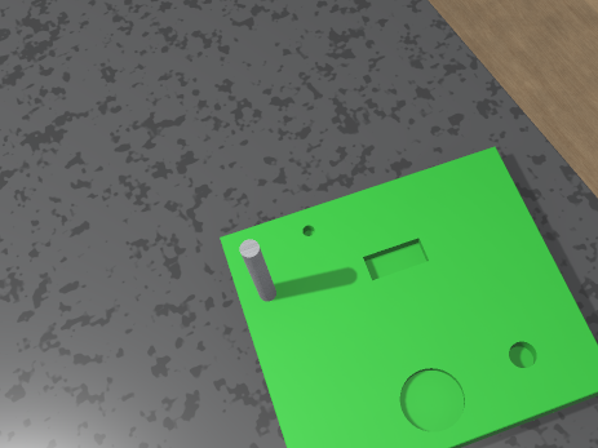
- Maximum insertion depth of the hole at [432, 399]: 4mm
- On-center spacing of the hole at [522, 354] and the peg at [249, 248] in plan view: 156mm
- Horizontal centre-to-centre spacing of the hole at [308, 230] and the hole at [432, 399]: 131mm
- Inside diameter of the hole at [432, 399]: 37mm
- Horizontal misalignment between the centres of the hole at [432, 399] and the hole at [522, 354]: 60mm
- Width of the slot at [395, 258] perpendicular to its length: 17mm
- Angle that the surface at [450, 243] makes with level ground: 0°
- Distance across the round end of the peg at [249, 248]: 11mm
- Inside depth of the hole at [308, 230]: 7mm
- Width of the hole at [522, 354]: 16mm
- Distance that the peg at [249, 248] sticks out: 63mm
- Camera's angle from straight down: 28°
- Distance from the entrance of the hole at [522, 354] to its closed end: 10mm
